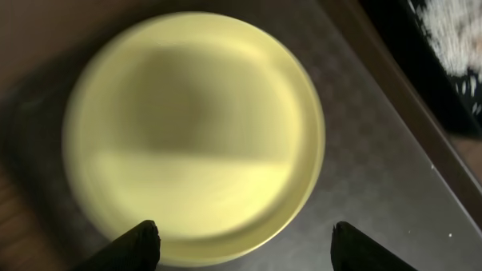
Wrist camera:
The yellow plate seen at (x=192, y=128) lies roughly five inches from the fingertips.
